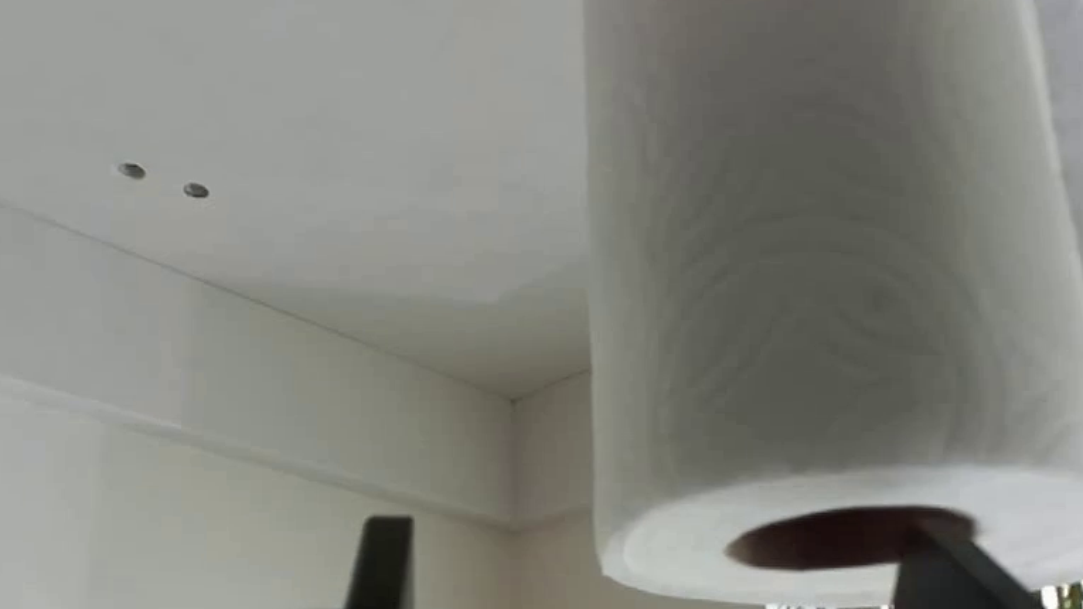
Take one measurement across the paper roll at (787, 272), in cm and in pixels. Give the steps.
True size ≈ 7.3 cm
Endpoints: (595, 276), (1079, 266)
Size in the image = √((1079 - 595)² + (276 - 266)²) = 484 px
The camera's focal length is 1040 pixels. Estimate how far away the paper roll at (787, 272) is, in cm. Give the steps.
Distance = focal length · true size / size in the image = 1040 · 7.3 / 484 = 15.7 cm
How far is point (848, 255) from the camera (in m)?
0.150
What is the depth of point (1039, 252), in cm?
14.9
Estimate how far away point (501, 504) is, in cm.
80.0
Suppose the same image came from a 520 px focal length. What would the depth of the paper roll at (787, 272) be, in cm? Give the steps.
Distance = focal length · true size / size in the image = 520 · 7.3 / 484 = 7.8 cm
